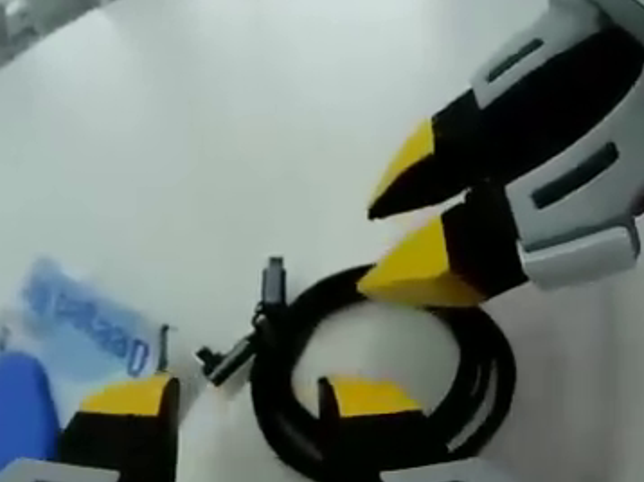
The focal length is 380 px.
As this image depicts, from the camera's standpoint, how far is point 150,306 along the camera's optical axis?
18.0 centimetres

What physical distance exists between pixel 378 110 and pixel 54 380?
27.5 cm

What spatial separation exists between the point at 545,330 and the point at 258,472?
0.470 ft

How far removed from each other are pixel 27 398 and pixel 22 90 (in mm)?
546

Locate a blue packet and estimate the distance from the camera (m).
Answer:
(15, 398), 0.123 m

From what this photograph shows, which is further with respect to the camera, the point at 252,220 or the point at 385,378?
the point at 252,220

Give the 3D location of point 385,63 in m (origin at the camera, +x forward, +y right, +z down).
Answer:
(0.336, 0.067, -0.166)

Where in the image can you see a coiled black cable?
(474,382)

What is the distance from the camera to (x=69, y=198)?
0.239m

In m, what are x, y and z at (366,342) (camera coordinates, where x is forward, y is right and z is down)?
(0.165, 0.020, 0.045)

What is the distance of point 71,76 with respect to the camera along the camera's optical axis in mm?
416

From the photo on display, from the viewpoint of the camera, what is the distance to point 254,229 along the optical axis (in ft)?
0.692

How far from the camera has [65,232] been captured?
217 mm

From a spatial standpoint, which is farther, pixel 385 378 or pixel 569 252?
pixel 385 378

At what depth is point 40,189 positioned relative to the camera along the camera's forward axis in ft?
0.823

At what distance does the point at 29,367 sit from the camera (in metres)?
0.133

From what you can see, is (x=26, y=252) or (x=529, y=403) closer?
(x=529, y=403)

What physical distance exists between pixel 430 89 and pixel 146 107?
0.261 meters

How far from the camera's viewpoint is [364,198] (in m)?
0.222
